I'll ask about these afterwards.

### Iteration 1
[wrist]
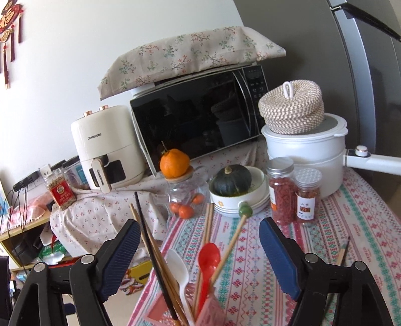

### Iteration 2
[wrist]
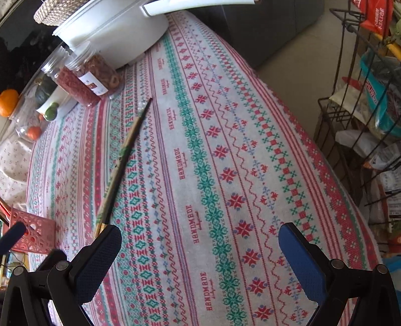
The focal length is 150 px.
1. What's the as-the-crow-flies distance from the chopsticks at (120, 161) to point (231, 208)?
16.4 cm
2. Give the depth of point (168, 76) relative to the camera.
28.0 cm
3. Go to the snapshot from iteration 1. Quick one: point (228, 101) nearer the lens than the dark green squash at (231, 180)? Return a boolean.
false
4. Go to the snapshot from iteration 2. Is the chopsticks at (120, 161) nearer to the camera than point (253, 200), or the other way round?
point (253, 200)
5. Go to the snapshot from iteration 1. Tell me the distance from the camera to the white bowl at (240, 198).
41.7 cm
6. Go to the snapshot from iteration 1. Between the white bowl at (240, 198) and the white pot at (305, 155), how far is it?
17.8 cm
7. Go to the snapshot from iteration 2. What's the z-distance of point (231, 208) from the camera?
17.7 cm
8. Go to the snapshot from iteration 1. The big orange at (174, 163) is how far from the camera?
46.7 cm
